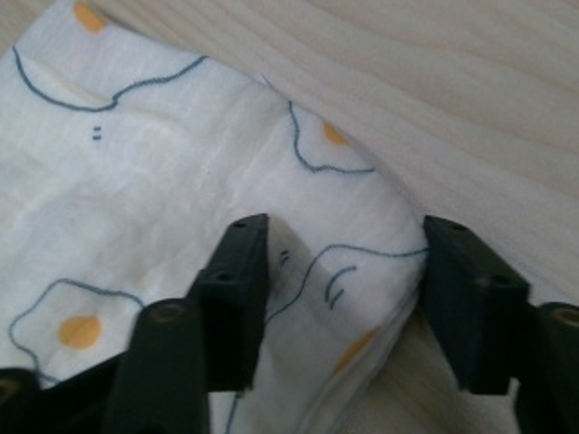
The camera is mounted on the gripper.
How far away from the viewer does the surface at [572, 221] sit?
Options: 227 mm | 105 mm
105 mm
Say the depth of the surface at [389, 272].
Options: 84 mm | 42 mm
84 mm
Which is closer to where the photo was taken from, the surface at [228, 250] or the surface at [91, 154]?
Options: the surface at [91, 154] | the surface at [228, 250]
the surface at [228, 250]
